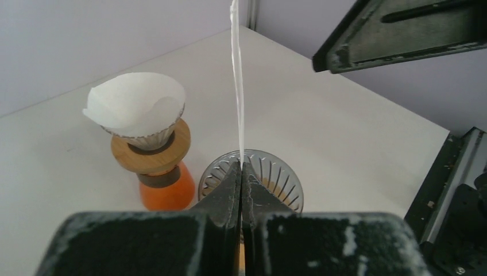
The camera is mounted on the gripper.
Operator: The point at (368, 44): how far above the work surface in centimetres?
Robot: 32.7
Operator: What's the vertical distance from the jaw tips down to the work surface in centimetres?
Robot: 26.6
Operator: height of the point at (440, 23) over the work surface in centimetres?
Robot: 34.2
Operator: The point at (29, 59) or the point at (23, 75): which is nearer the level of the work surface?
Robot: point at (23, 75)
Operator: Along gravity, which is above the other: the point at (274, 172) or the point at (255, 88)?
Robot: point at (274, 172)
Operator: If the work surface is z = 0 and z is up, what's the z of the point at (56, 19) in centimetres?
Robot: 15.5
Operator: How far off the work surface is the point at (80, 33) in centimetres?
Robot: 11.9
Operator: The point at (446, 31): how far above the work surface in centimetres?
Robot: 33.9
